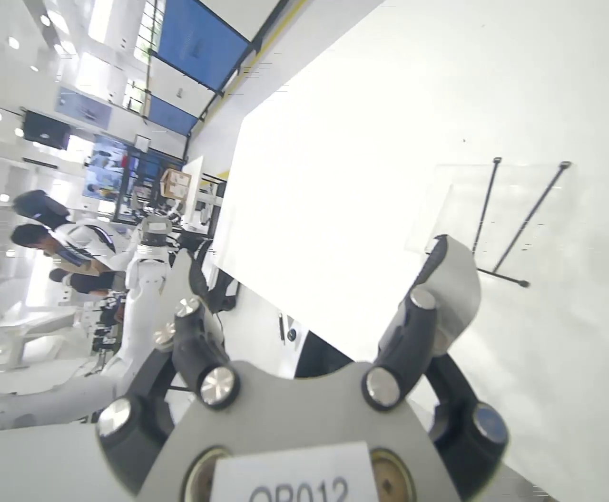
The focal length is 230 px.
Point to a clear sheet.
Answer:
(452, 200)

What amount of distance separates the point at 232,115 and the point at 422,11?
3294 millimetres

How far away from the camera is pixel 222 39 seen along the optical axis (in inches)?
100.43

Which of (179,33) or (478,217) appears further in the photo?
(179,33)

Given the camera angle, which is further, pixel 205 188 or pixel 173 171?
pixel 205 188

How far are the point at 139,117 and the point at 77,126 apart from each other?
100.3 centimetres

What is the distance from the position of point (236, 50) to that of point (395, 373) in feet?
12.019

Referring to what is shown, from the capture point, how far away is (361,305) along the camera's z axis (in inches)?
11.71

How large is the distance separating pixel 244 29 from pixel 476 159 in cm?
325.8

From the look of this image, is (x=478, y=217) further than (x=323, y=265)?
No

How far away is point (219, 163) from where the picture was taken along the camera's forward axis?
3.184 meters

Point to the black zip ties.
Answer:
[529,217]

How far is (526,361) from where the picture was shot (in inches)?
6.86

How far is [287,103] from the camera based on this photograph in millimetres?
580

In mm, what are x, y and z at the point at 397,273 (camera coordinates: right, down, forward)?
(113, 41, 268)

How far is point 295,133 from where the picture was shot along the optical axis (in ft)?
1.691

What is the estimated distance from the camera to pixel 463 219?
22.7 centimetres

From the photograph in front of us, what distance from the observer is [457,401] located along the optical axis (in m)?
0.074

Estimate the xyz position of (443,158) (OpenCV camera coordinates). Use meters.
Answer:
(0.161, -0.097, 0.253)
